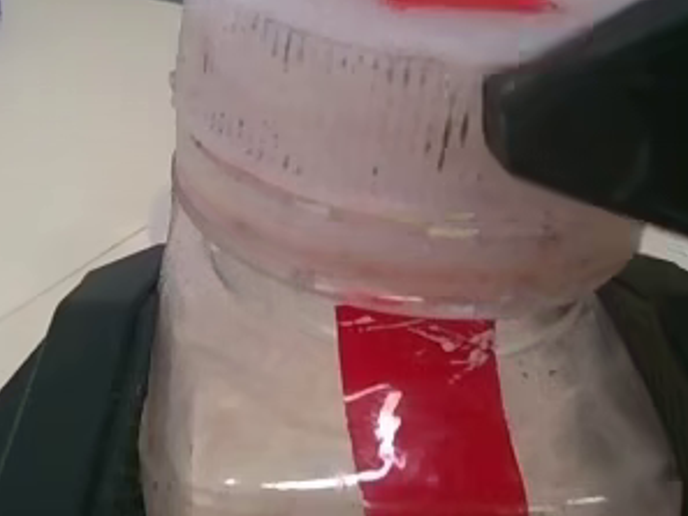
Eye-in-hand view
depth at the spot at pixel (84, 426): 2.5 inches.
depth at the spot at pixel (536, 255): 2.5 inches.
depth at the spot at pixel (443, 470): 2.5 inches.
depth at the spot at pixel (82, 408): 2.6 inches.
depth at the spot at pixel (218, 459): 2.5 inches.
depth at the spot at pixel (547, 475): 2.5 inches.
